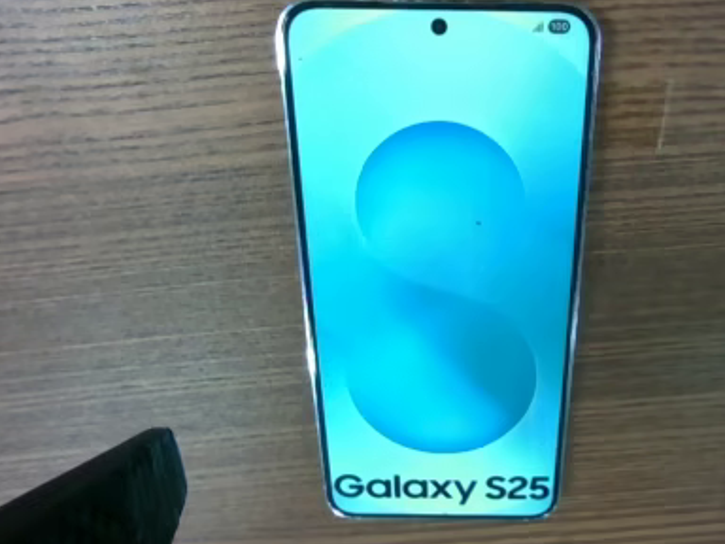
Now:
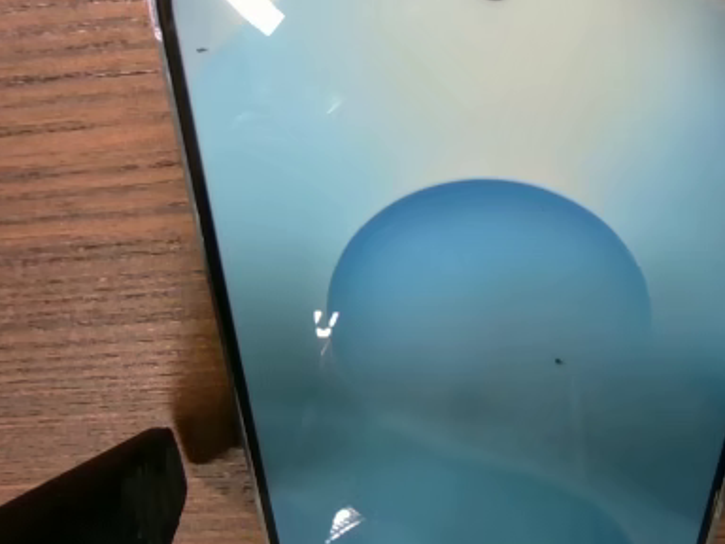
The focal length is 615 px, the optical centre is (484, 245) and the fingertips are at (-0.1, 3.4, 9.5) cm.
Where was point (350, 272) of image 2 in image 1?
[367, 177]
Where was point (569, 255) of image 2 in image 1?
[480, 160]
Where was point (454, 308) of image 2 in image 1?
[423, 199]
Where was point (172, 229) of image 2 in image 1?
[267, 159]
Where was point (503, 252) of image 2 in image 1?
[446, 163]
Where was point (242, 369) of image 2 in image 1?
[304, 242]
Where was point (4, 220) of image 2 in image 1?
[170, 156]
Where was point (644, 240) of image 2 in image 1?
[516, 151]
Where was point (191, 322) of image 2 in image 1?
[272, 217]
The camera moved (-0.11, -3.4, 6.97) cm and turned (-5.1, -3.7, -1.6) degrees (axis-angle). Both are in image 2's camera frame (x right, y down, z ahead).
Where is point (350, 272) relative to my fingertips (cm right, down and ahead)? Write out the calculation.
In image 1: (367, 177)
Lens distortion: small
With the camera's turn undone = (367, 177) rotated by (5.1, 3.7, 1.6) degrees = (409, 119)
Parallax in y = 119 - 272 = -153 px
Pixels from centre = 119 - 245 = -126 px
Depth = (focal length · move down - pixels from centre · move ahead) / parallax = (615 · (-3.4) - (-126) · 6.97) / (-153) = (-2091 - (-878.22)) / (-153) = -1212.78 / (-153) = 7.9 cm
Right of the camera = (x - centre x) · depth / focal length = (350 - 484) · 7.9 / 615 = -1.7 cm
Down from the camera = (y - centre y) · depth / focal length = (272 - 245) · 7.9 / 615 = 0.3 cm
From the fingertips = (right, down, depth) - fingertips = (-1.7, 0.3, 7.9) - (-0.1, 3.4, 9.5) = (-1.6, -3.1, -1.6) cm
Would the fingertips close on that exact spot? no
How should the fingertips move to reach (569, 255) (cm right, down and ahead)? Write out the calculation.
In image 1: (480, 160)
Lens distortion: small
With the camera's turn undone = (480, 160) rotated by (5.1, 3.7, 1.6) degrees = (523, 104)
Parallax in y = 104 - 255 = -151 px
Pixels from centre = 104 - 245 = -141 px
Depth = (focal length · move down - pixels from centre · move ahead) / parallax = (615 · (-3.4) - (-141) · 6.97) / (-151) = (-2091 - (-982.77)) / (-151) = -1108.23 / (-151) = 7.3 cm
Right of the camera = (x - centre x) · depth / focal length = (569 - 484) · 7.3 / 615 = 1.0 cm
Down from the camera = (y - centre y) · depth / focal length = (255 - 245) · 7.3 / 615 = 0.1 cm
From the fingertips = (right, down, depth) - fingertips = (1.0, 0.1, 7.3) - (-0.1, 3.4, 9.5) = (1.1, -3.3, -2.2) cm
Would the fingertips close on that exact spot? no
